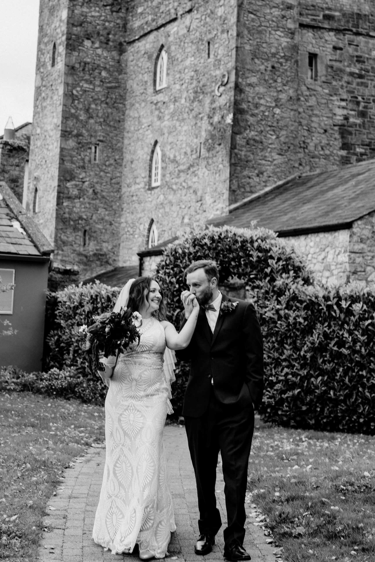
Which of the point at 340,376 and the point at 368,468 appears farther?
the point at 340,376

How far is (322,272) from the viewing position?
50.9 ft

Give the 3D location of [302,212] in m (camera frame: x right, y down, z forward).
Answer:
(2.76, -1.65, 16.86)

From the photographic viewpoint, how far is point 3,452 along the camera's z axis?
8.57m

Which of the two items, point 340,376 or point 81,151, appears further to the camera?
point 81,151

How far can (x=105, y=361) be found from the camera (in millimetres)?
5719

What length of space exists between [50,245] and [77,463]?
9.35 m

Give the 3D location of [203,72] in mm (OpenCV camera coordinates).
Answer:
(516, -6813, 22875)

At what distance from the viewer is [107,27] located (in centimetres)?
2756

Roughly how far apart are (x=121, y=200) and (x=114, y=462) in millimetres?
22779

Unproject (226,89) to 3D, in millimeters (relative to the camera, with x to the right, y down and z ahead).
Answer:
(1201, -5947, 21797)

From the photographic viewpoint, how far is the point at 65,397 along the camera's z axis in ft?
48.4

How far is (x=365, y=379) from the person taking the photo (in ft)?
36.6

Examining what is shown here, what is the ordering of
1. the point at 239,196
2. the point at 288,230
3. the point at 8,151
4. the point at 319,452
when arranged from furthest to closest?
1. the point at 8,151
2. the point at 239,196
3. the point at 288,230
4. the point at 319,452

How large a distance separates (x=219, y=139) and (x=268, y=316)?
11107 millimetres

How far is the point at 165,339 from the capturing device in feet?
18.8

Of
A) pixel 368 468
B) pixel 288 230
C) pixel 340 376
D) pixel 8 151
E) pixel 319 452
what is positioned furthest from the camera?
pixel 8 151

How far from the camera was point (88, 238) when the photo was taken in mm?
27172

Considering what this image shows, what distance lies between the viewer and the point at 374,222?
14.7 meters

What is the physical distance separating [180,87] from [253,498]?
63.8 ft

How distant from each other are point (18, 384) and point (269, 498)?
956cm

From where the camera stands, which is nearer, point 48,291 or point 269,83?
point 48,291

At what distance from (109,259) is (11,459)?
19.7 m
